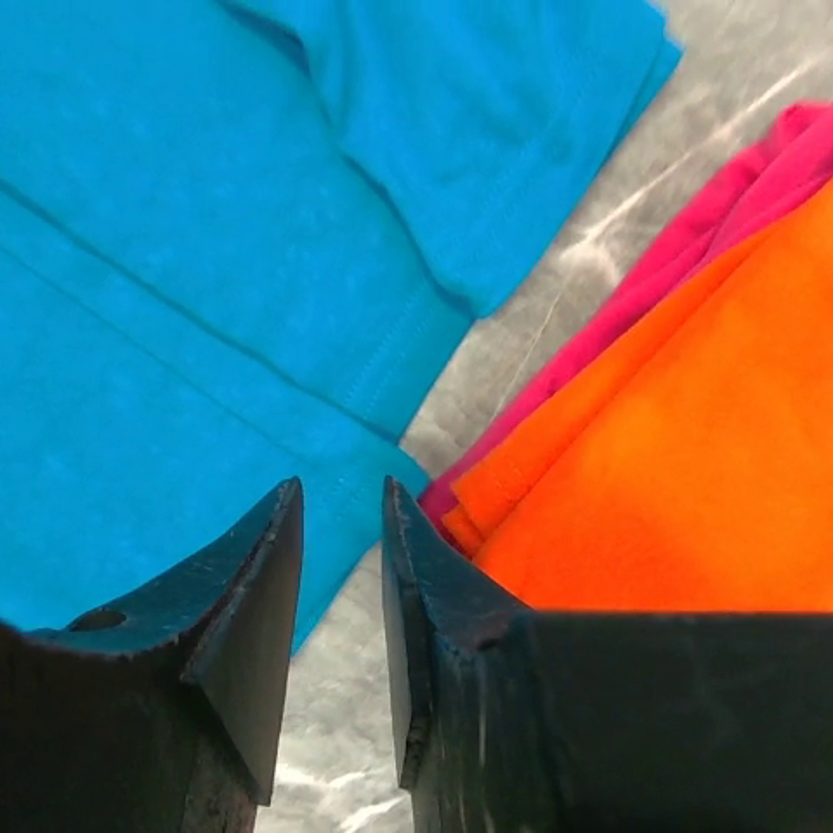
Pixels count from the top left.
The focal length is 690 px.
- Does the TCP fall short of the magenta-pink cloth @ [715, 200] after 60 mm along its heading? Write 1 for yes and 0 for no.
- 1
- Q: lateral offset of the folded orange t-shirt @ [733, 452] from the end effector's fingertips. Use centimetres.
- Right by 10.1 cm
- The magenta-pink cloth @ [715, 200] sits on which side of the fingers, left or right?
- Right
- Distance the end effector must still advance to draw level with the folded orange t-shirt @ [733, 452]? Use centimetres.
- 2.5 cm
